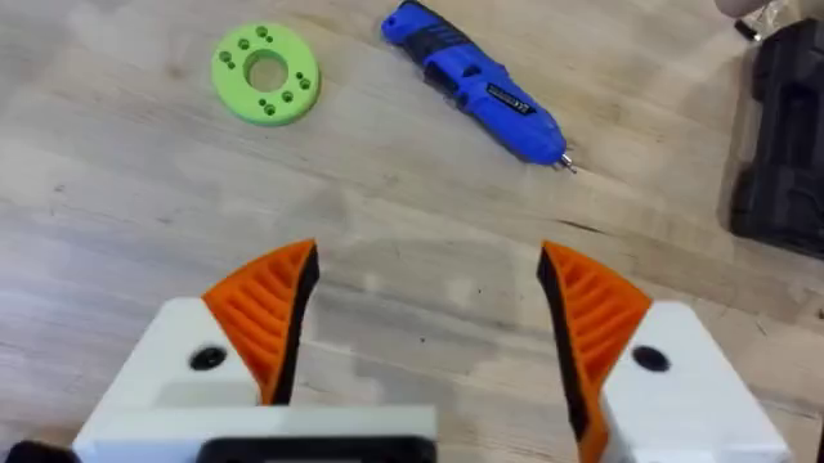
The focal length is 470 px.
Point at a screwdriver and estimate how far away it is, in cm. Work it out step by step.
Location: (479, 82)
Endpoints: (463, 111), (503, 65)
Span in the image = sqrt((503 - 463)^2 + (111 - 65)^2) = 61 px
Real span ≈ 5.7 cm
Depth = focal length * real span / span in the image = 470 * 5.7 / 61 = 43.9 cm
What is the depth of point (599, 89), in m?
0.517
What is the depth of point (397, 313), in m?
0.460
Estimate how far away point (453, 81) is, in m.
0.441
